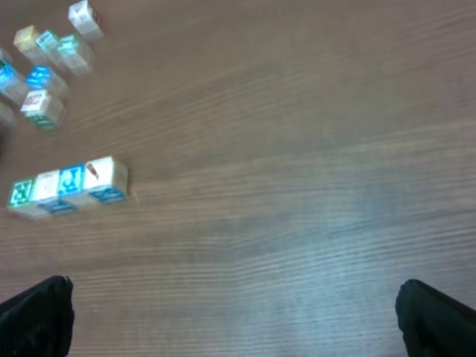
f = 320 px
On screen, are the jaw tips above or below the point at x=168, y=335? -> Above.
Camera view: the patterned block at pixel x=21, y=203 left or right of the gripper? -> Left.
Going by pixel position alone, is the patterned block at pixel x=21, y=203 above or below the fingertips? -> Above.
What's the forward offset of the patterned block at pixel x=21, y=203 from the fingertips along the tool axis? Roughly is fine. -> 21 centimetres.
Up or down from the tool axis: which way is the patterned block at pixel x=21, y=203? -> Down.
